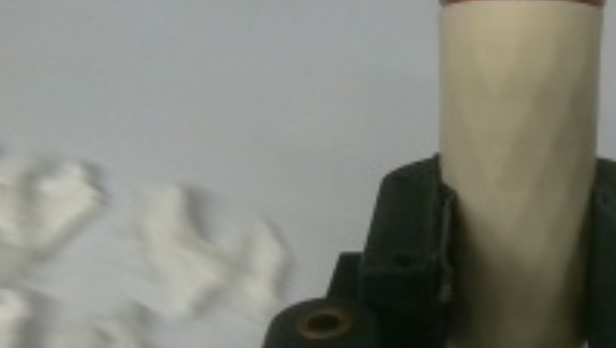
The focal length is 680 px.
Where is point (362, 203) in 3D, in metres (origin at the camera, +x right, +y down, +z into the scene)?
(0.022, 0.011, 0.261)

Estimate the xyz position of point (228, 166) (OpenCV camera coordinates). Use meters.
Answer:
(-0.030, -0.003, 0.289)

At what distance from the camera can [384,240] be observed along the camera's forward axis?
78mm

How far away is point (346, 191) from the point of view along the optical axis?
0.266 m

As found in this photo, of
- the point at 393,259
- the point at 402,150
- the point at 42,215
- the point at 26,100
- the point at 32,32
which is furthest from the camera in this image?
the point at 32,32

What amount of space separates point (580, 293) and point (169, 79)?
0.267 metres

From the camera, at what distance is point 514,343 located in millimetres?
85

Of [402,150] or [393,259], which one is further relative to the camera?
[402,150]

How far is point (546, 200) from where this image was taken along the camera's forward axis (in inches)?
3.15

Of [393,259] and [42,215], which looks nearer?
[393,259]

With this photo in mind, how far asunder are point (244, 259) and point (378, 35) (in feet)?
0.388

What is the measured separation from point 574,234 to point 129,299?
21.2cm

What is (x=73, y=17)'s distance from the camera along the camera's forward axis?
373 mm

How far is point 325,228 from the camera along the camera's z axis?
0.259 metres

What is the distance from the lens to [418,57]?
0.293 meters

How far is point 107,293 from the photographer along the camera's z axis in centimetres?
27.1

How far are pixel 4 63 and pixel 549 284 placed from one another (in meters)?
0.339

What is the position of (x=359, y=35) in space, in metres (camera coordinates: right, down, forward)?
(0.024, -0.063, 0.310)

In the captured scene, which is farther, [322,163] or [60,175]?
[60,175]

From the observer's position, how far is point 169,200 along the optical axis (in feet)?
0.942

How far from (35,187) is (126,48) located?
8.0 centimetres

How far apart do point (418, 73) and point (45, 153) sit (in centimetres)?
16.7

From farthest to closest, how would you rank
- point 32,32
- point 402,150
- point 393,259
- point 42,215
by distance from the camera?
point 32,32
point 42,215
point 402,150
point 393,259
